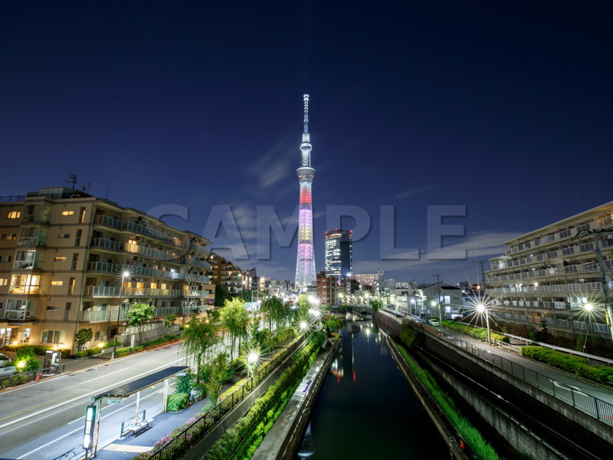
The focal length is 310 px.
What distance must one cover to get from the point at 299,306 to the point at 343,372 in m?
16.3

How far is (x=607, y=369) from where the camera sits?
1826 centimetres

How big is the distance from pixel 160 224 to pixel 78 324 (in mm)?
15832

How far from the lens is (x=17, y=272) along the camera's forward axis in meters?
29.3

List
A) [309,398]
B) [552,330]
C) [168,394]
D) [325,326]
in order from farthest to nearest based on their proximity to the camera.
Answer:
[325,326] → [552,330] → [309,398] → [168,394]

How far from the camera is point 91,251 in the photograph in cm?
3103

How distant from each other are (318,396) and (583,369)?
774 inches

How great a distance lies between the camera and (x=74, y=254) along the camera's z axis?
30.4 meters

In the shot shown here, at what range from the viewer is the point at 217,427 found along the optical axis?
42.4ft

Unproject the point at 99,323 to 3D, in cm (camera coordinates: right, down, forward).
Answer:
(-2059, 927, 3109)

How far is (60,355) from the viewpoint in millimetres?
24207

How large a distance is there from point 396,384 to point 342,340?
2837cm

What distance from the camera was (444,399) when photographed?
23.1 meters

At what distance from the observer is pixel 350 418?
2440 centimetres

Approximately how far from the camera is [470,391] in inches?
898

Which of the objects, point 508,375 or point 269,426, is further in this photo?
point 508,375

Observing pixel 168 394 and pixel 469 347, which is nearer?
pixel 168 394

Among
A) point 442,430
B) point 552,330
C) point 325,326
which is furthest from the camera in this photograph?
point 325,326

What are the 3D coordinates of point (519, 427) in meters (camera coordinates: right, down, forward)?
(10.79, 9.99, 15.95)

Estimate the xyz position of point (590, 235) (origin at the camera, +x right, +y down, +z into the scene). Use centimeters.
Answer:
(3079, 65, 3425)

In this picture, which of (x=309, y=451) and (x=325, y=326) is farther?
(x=325, y=326)

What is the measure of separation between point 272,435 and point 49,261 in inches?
1108

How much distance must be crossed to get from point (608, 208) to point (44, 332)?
183 feet
